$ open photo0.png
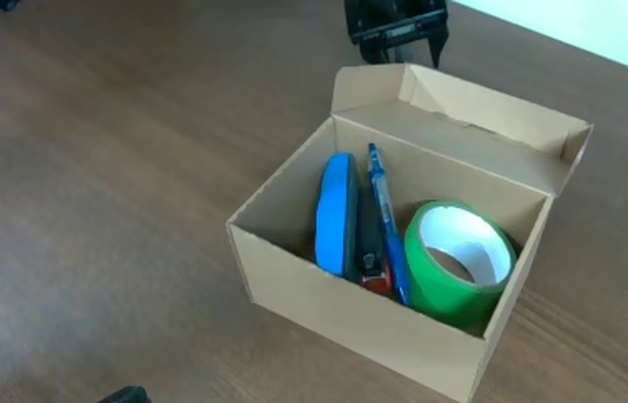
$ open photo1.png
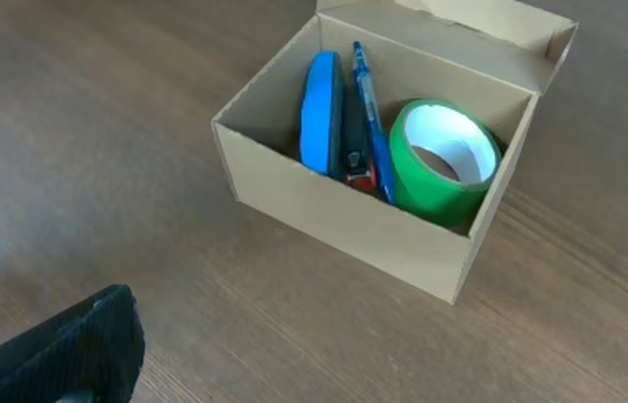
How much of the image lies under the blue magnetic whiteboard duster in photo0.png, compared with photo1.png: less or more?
less
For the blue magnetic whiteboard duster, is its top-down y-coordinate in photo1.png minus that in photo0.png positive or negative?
negative
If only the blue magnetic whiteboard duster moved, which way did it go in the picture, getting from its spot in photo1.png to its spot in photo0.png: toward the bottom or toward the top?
toward the bottom
